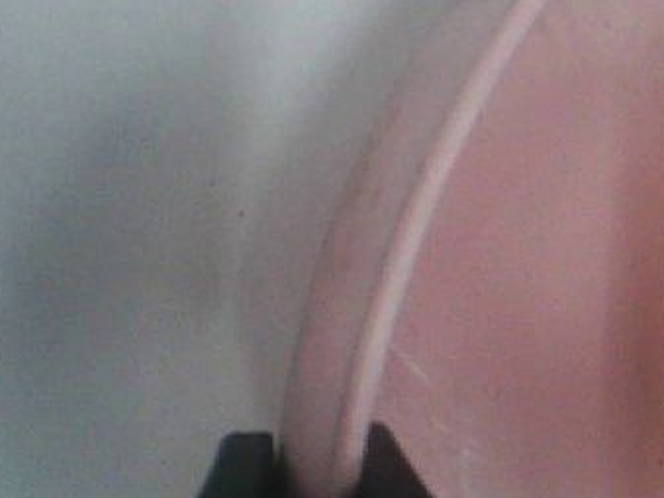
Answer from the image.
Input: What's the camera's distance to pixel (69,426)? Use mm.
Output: 158 mm.
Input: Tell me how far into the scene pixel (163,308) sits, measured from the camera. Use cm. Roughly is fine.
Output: 16 cm.
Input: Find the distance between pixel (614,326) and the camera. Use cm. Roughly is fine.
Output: 17 cm.
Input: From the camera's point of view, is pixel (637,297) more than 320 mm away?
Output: No.
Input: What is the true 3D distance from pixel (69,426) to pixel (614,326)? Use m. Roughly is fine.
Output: 0.09 m.
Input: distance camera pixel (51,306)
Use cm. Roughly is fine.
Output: 16 cm.
